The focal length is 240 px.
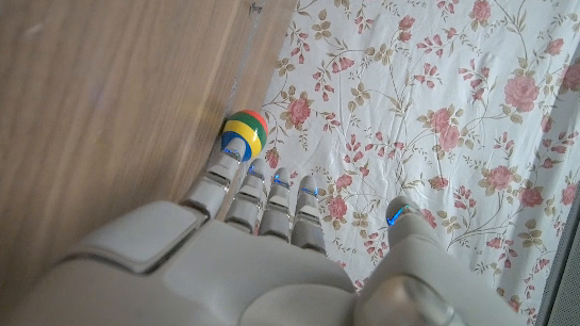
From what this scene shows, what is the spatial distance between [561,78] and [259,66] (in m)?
0.750

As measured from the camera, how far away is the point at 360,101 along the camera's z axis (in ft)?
1.982

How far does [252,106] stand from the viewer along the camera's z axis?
46.4cm

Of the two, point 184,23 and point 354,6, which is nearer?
point 184,23

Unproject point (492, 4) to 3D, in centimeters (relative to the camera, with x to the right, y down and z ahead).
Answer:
(50.1, -35.9, 62.2)

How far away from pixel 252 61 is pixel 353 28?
0.366m

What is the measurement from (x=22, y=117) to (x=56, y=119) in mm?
12

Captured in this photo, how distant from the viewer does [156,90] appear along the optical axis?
0.152m

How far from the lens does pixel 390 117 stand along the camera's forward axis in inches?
23.86

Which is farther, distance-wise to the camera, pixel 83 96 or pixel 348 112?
pixel 348 112

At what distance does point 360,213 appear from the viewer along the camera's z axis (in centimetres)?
59.6

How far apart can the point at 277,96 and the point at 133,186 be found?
1.552 feet

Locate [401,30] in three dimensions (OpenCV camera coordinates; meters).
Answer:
(0.276, -0.300, 0.613)

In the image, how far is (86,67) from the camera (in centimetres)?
10.0

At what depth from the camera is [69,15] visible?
88 millimetres

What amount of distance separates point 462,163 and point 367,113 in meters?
0.270

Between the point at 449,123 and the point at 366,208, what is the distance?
0.288 meters

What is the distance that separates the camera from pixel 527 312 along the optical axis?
23.85 inches

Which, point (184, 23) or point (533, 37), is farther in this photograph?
point (533, 37)

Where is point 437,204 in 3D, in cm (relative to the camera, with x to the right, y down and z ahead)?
(37.9, 9.9, 60.4)

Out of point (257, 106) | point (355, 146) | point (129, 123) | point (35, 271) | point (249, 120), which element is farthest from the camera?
point (355, 146)

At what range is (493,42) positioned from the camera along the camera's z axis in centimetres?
61.9

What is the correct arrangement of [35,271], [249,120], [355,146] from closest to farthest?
[35,271] → [249,120] → [355,146]
